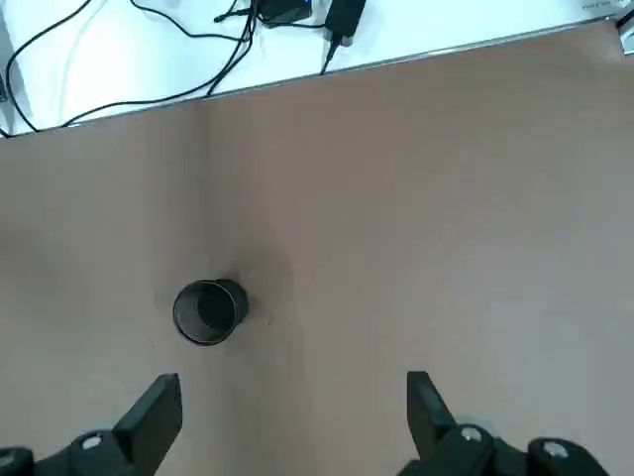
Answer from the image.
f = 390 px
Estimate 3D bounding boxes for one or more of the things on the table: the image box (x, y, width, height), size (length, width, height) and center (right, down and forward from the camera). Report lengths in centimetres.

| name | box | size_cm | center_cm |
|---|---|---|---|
| black cup | [172, 279, 77, 67] | [9.5, 9.0, 7.8] | [-15.3, 10.9, 58.1] |

